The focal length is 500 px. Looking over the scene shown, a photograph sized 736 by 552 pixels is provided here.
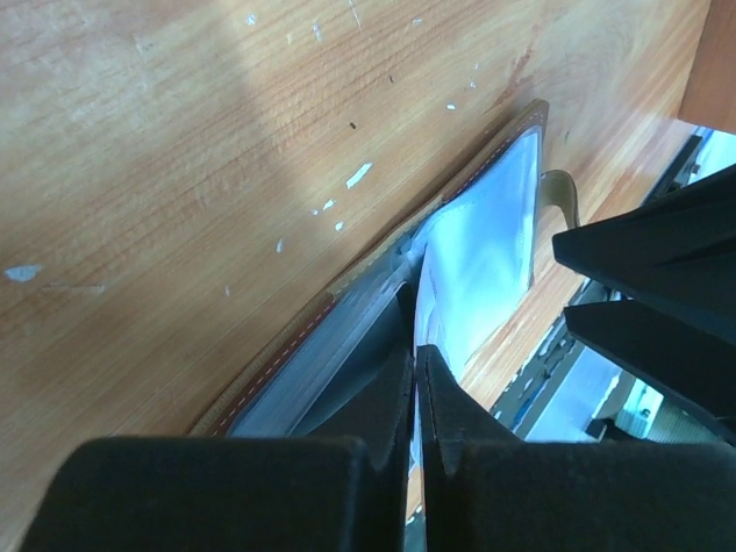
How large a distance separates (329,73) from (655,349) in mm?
172

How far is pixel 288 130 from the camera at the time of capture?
0.335 feet

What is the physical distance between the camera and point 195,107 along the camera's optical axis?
86mm

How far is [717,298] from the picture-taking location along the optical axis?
14.0cm

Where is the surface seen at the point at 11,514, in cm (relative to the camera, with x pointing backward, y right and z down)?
(-9.3, -6.2, 4.2)

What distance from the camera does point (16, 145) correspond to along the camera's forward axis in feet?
0.232

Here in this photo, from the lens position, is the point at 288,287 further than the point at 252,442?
Yes

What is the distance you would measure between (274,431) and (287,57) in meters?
0.085

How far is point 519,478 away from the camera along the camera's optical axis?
3.1 centimetres

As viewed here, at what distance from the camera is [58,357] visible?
87mm

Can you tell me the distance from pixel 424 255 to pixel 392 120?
0.045 m

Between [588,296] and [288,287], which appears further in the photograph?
[588,296]

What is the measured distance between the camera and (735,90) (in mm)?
332

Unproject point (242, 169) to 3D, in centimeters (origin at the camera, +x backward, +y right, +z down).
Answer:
(-9.8, -2.4, -2.0)

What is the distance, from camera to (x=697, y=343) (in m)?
0.190

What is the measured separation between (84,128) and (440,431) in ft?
0.223

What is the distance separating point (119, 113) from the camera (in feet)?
0.257

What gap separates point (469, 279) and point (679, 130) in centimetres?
33.7

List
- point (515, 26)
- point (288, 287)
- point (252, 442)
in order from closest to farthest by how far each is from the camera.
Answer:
point (252, 442) < point (288, 287) < point (515, 26)

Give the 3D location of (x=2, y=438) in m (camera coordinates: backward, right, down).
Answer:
(-0.086, -0.059, 0.026)

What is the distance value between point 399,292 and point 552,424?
0.388 m

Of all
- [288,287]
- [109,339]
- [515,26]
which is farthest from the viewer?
[515,26]

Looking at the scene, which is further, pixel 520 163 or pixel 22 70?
pixel 520 163
